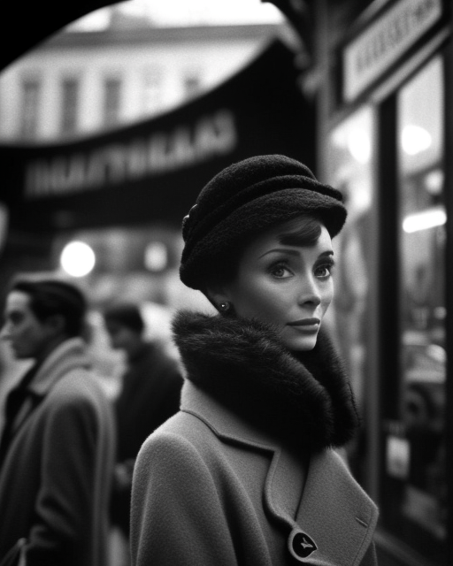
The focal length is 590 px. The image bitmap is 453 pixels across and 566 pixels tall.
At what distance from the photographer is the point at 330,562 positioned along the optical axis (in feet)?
3.69

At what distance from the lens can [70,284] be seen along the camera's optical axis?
2643 mm

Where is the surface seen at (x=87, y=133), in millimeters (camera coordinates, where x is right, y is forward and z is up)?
(-1473, 6250, 1586)

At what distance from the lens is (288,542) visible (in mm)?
1102

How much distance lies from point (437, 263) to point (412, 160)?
0.71 meters

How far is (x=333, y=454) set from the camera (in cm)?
134

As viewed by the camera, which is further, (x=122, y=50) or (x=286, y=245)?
(x=122, y=50)

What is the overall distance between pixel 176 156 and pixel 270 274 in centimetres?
395

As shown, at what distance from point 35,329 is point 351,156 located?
106 inches

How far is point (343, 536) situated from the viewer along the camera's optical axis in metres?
1.19

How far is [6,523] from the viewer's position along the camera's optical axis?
2061mm

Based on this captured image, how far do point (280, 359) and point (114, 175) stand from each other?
4.71 metres

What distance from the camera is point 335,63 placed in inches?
161

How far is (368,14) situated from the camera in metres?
3.62

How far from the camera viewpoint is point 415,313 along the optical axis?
351cm

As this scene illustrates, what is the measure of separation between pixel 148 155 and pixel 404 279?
287 cm

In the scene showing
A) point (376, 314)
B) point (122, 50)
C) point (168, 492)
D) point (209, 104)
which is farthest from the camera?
point (122, 50)

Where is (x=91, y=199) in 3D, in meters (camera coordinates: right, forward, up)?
(-1.30, 5.71, 0.81)

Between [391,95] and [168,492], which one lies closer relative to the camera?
[168,492]

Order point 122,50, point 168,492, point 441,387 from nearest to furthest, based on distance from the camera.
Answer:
point 168,492, point 441,387, point 122,50

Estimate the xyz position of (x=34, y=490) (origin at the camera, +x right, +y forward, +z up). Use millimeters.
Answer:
(-699, 2146, -753)

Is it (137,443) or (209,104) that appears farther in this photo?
(209,104)

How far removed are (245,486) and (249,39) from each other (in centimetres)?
1676
